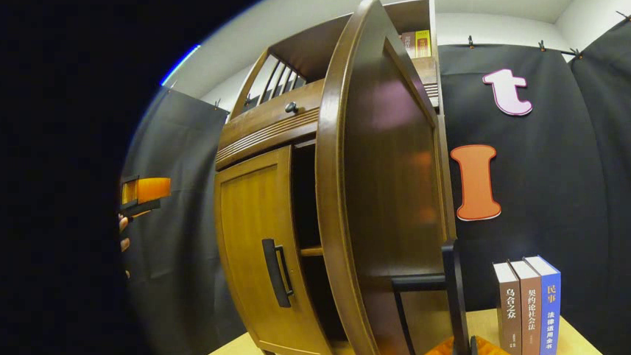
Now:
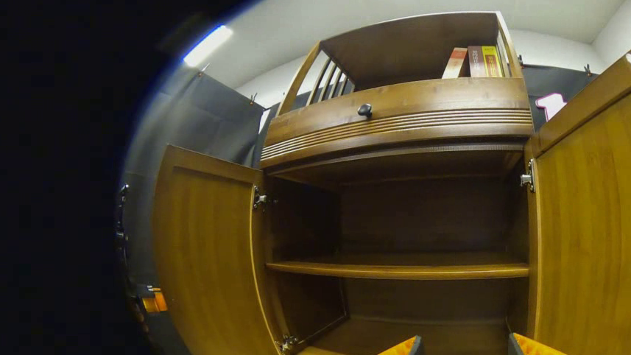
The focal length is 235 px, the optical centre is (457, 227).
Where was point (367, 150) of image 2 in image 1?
[292, 143]
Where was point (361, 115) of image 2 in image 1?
[288, 112]
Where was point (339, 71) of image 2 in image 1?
[288, 70]
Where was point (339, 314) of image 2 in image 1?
hidden
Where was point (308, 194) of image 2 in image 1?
hidden
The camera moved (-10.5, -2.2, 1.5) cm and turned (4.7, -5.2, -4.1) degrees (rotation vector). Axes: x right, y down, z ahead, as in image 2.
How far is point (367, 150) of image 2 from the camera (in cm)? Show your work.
Match in image 1: (292, 143)
Lens distortion: too large to triangulate
Estimated depth ~ 35.4 cm
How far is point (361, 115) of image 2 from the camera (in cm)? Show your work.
Match in image 1: (288, 112)
Lens distortion: too large to triangulate
Estimated depth ~ 33.3 cm
